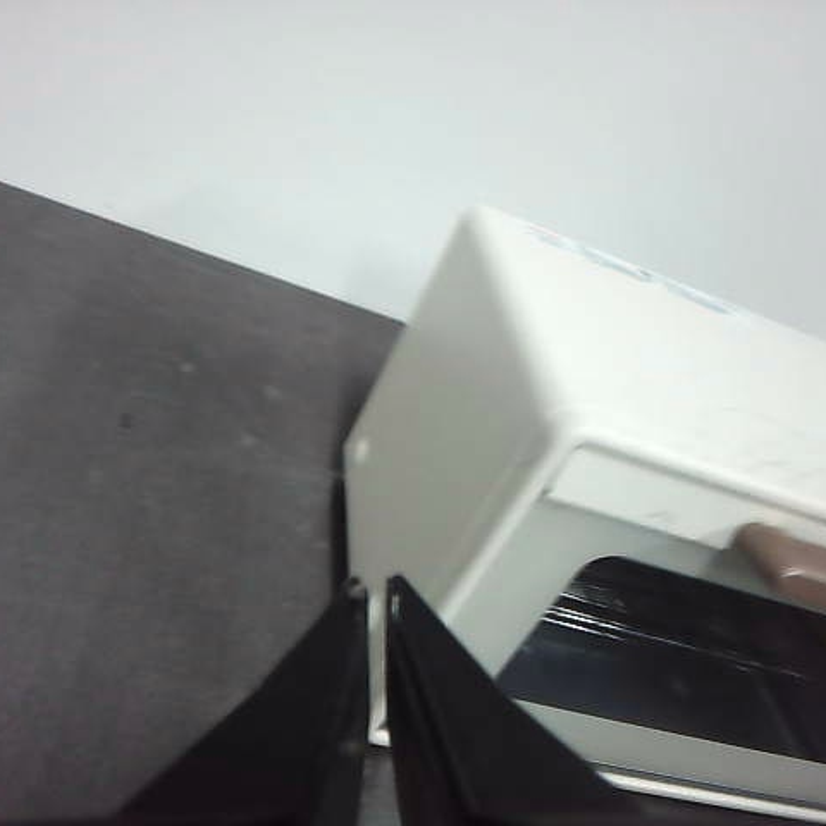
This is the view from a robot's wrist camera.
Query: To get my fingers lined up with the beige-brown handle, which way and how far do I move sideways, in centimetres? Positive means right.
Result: +14.4
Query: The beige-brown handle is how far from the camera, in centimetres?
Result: 25.8
